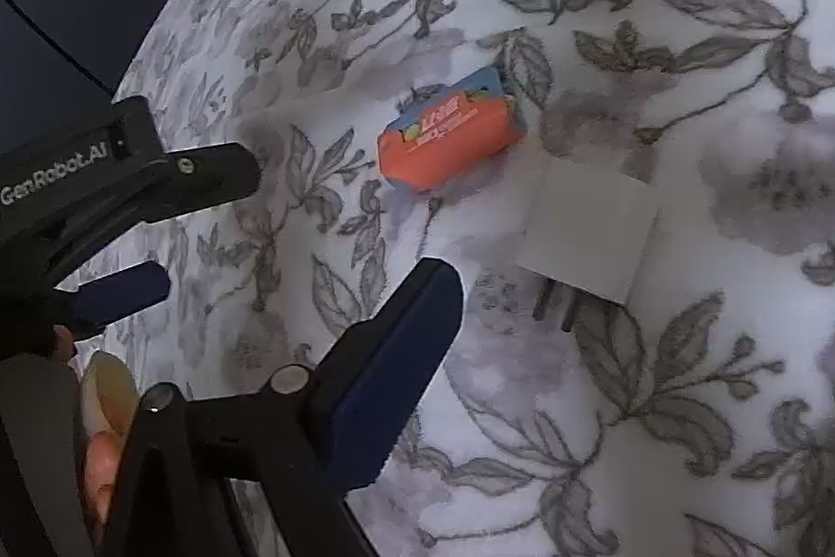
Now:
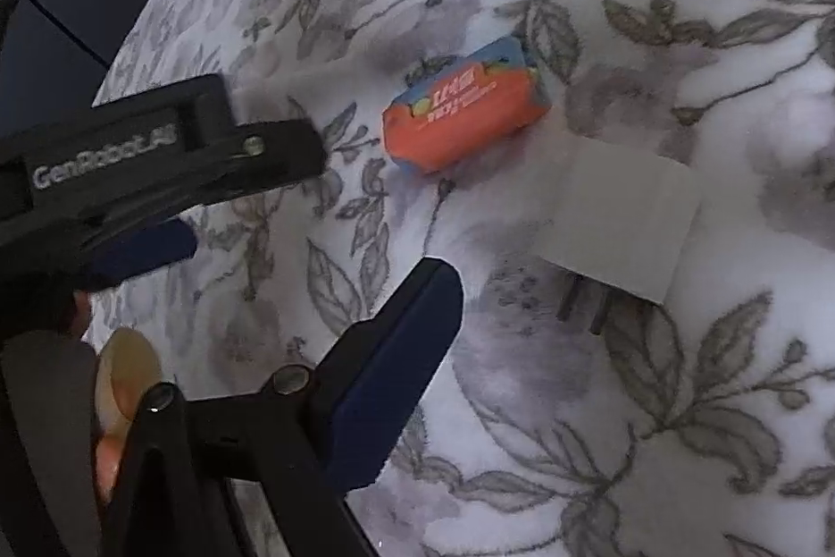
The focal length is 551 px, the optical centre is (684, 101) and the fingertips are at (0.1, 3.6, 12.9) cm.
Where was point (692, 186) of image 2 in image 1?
[651, 199]
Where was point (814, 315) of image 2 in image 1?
[761, 313]
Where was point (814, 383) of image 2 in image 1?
[761, 374]
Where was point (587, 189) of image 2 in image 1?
[558, 204]
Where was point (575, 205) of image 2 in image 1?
[548, 218]
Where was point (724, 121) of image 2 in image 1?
[681, 139]
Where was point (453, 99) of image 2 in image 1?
[439, 125]
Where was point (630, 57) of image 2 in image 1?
[597, 83]
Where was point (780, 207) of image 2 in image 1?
[731, 216]
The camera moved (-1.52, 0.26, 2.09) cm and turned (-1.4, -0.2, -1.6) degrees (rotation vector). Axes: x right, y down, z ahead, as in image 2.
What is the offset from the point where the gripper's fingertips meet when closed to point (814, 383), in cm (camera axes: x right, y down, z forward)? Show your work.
Match in image 1: (761, 374)
Lens distortion: too large to triangulate
Depth by eye ≈ 14.7 cm
Right of the camera ≈ 3.9 cm
Down from the camera ≈ 8.4 cm
From the fingertips = (right, down, depth) − fingertips = (3.9, 8.4, 14.7) − (0.1, 3.6, 12.9) = (3.8, 4.8, 1.8) cm
Between the fingers? no
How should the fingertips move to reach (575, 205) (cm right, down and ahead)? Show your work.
Match in image 1: (548, 218)
Lens distortion: too large to triangulate
Depth by eye ≈ 16.3 cm
Right of the camera = (x − centre x) × depth ÷ focal length = (575 − 684) × 16.3 ÷ 551 = -3.2 cm
Down from the camera = (y − centre y) × depth ÷ focal length = (205 − 101) × 16.3 ÷ 551 = 3.1 cm
From the fingertips = (right, down, depth) − fingertips = (-3.2, 3.1, 16.3) − (0.1, 3.6, 12.9) = (-3.3, -0.5, 3.4) cm
Between the fingers? no
